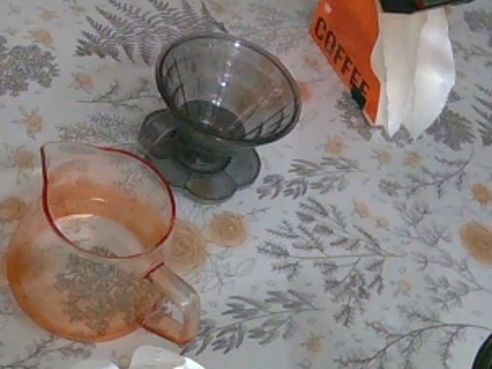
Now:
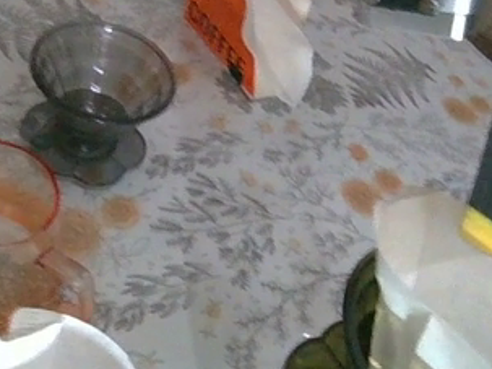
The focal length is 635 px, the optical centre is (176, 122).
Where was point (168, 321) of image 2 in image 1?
[266, 348]
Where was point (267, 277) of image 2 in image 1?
[372, 316]
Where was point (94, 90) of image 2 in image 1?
[215, 102]
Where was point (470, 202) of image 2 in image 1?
moved
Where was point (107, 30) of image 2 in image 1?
[235, 44]
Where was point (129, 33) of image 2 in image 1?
[255, 48]
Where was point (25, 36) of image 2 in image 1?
[149, 39]
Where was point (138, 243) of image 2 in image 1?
[244, 263]
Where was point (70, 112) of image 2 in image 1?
[190, 126]
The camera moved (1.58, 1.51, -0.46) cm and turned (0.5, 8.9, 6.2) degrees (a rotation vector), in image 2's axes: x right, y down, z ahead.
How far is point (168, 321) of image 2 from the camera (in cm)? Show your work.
Match in image 1: (266, 348)
Lens distortion: small
Without the rotation = (266, 348) rotated by (-0.5, -8.9, -6.2) degrees = (191, 346)
Parallax in y = 346 − 321 = 25 px
Pixels from centre = 346 − 122 = 224 px
Depth = (focal length × move down − pixels from centre × move ahead) / parallax = (635 × 1.51 − 224 × (-0.46)) / 25 = (958.85 − (-103.04)) / 25 = 1061.89 / 25 = 42.5 cm
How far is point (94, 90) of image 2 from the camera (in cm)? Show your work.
Match in image 1: (215, 102)
Lens distortion: small
Without the rotation = (215, 102) rotated by (-0.5, -8.9, -6.2) degrees = (114, 109)
Parallax in x = 114 − 94 = 20 px
Pixels from centre = 114 − 176 = -62 px
Depth = (focal length × move right − pixels from centre × move ahead) / parallax = (635 × 1.58 − (-62) × (-0.46)) / 20 = (1003.3 − 28.52) / 20 = 974.78 / 20 = 48.7 cm
